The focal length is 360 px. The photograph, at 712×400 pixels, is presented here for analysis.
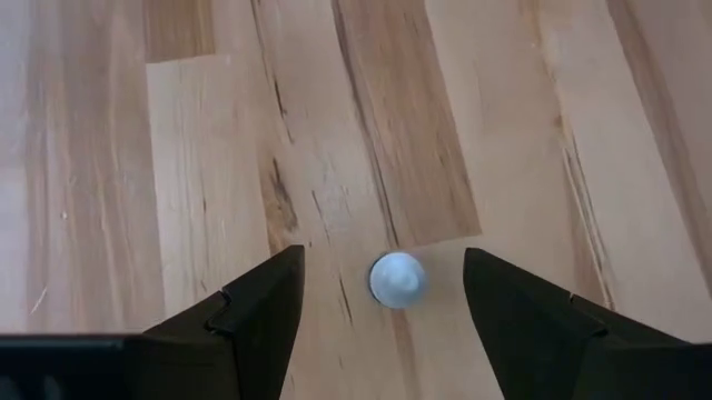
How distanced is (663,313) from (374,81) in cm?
15.6

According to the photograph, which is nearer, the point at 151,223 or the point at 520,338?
the point at 520,338

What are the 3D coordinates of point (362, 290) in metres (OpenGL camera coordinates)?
(0.001, -0.035, -0.145)

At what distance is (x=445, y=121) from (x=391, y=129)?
25 millimetres

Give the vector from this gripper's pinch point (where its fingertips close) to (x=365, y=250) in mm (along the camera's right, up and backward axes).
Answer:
(-7, 0, -39)

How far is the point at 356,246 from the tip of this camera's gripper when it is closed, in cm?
4.1

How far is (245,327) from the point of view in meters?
0.066

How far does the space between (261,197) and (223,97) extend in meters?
0.049

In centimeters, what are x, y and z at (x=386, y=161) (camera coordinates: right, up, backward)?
(1.2, 1.8, -15.5)

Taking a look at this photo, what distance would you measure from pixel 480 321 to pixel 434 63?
0.118 m

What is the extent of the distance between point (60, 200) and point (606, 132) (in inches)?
9.39

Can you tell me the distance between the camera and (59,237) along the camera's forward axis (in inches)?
5.76

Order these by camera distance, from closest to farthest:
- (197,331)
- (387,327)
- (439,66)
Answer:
(197,331)
(387,327)
(439,66)

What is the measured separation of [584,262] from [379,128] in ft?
0.339

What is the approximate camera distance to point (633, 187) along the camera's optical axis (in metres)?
0.156

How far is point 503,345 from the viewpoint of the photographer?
0.083 meters

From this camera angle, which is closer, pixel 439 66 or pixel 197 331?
pixel 197 331

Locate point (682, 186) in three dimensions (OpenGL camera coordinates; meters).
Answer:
(0.142, 0.007, -0.156)

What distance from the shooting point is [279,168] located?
15.4cm

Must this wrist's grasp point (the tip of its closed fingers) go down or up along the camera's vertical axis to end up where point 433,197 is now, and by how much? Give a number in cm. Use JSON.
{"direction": "up", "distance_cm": 2.2}

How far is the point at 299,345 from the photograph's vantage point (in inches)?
5.55

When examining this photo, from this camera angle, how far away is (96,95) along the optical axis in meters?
0.158

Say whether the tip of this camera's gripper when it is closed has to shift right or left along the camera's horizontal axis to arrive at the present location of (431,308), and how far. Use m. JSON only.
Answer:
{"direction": "right", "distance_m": 0.019}

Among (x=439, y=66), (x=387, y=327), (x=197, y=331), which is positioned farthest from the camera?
(x=439, y=66)

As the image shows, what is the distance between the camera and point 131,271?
0.474 ft

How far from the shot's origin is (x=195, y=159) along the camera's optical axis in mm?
154
